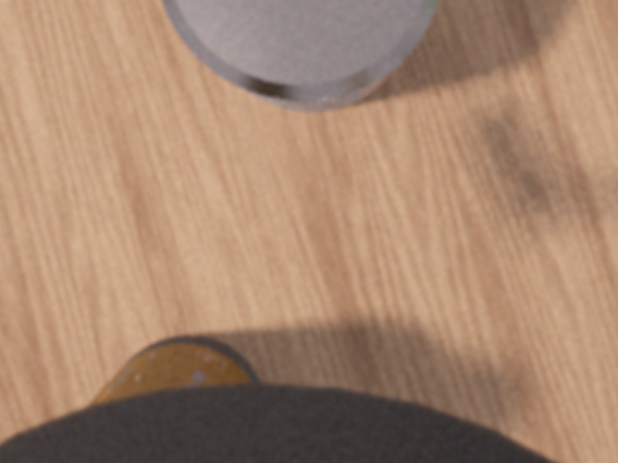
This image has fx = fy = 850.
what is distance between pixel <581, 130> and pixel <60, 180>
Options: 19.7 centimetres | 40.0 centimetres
19.7 centimetres

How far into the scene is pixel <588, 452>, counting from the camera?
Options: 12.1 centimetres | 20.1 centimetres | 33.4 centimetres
33.4 centimetres

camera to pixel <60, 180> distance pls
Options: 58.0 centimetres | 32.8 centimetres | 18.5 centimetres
32.8 centimetres

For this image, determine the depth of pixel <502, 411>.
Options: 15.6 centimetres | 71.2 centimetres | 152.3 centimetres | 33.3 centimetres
33.3 centimetres

